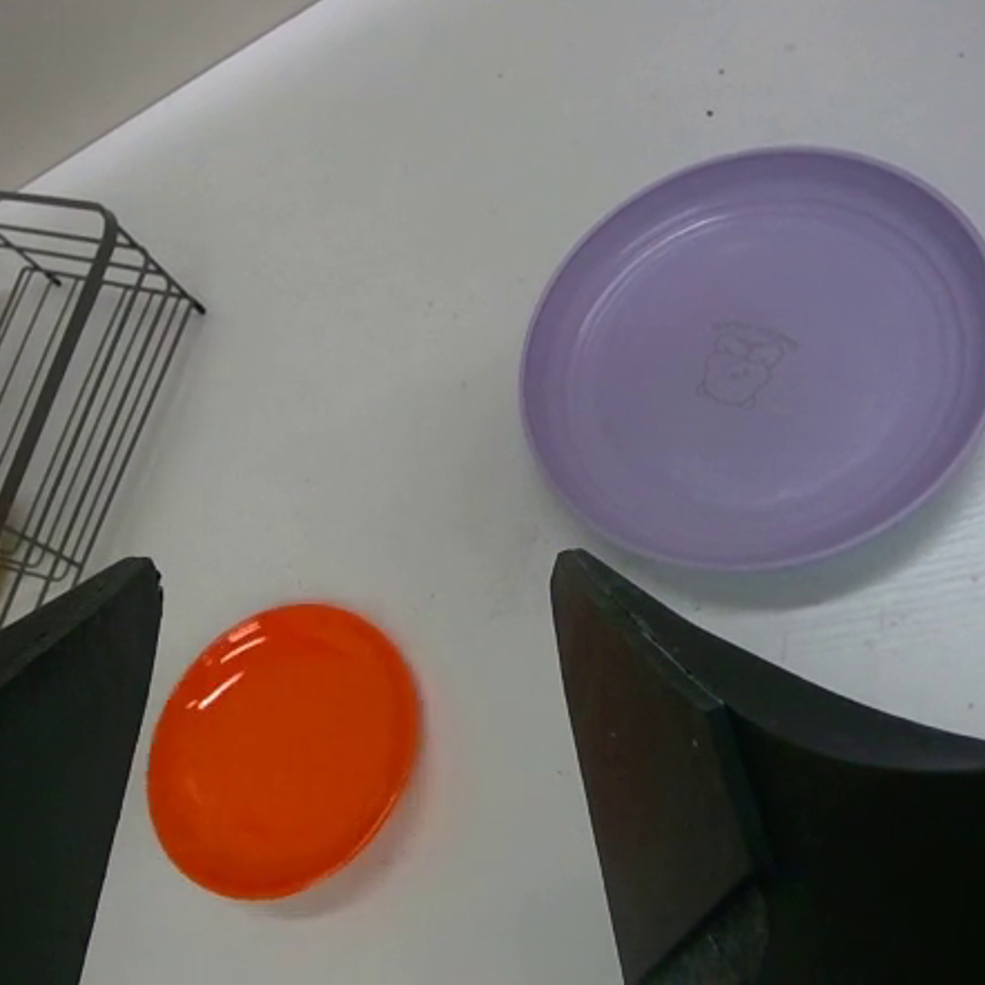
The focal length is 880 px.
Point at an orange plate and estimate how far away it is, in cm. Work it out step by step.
Location: (288, 729)
Endpoints: (195, 881), (368, 622)
Size in the image = √((368 − 195)² + (881 − 622)²) = 311 px
True size ≈ 16.1 cm
Distance from the camera = focal length × true size / size in the image = 880 × 16.1 / 311 = 45.6 cm
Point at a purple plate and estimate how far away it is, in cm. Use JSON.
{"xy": [765, 355], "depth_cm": 38.9}
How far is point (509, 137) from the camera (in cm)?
51.1
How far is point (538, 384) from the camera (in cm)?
42.6
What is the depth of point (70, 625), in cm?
10.8
